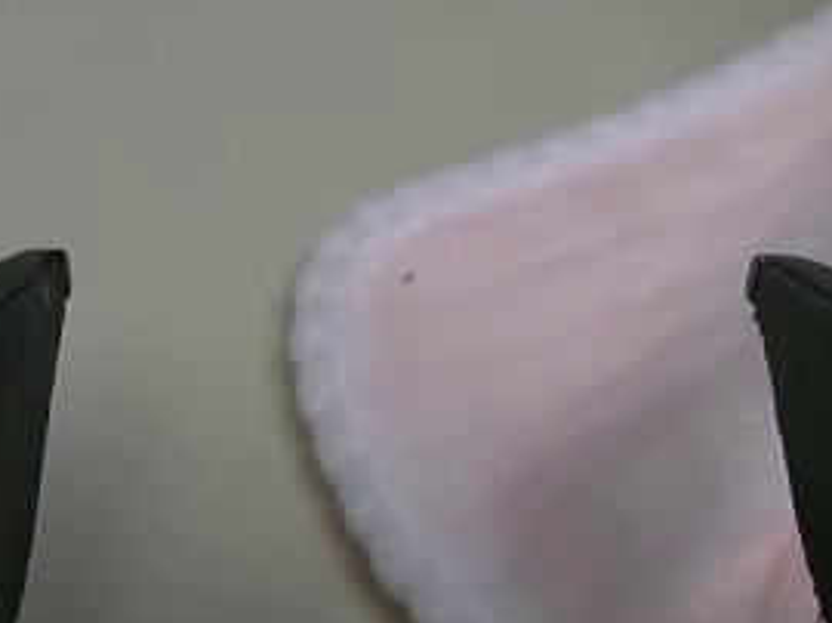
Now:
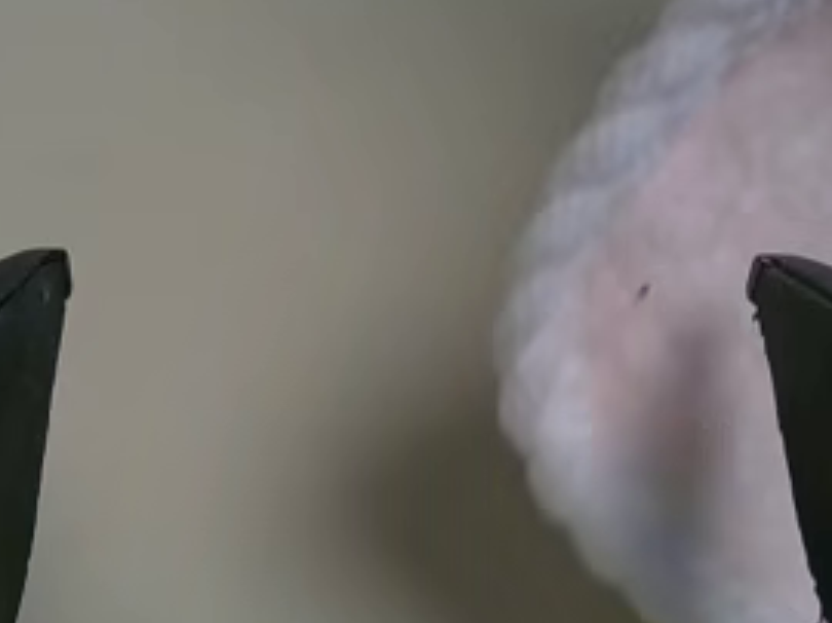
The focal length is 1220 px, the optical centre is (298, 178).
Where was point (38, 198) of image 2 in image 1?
[231, 134]
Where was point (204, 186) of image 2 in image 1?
[413, 121]
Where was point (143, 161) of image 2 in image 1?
[346, 90]
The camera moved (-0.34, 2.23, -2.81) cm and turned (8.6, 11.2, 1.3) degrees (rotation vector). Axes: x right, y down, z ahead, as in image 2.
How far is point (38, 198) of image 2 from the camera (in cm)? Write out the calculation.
Same point in image 1: (231, 134)
Lens distortion: small
Without the rotation = (231, 134) rotated by (-8.6, -11.2, -1.3) degrees = (-14, 324)
Shift in y = 324 - 198 = 126 px
Pixels from centre = 324 - 178 = 146 px
Depth = (focal length × move down - pixels from centre × move ahead) / shift = (1220 × 2.23 - 146 × (-2.81)) / 126 = (2720.6 - (-410.26)) / 126 = 3130.86 / 126 = 24.8 cm
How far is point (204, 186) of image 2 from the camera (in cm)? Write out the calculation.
Same point in image 1: (413, 121)
Lens distortion: small
Without the rotation = (413, 121) rotated by (-8.6, -11.2, -1.3) degrees = (174, 305)
Shift in y = 305 - 186 = 119 px
Pixels from centre = 305 - 178 = 127 px
Depth = (focal length × move down - pixels from centre × move ahead) / shift = (1220 × 2.23 - 127 × (-2.81)) / 119 = (2720.6 - (-356.87)) / 119 = 3077.47 / 119 = 25.9 cm
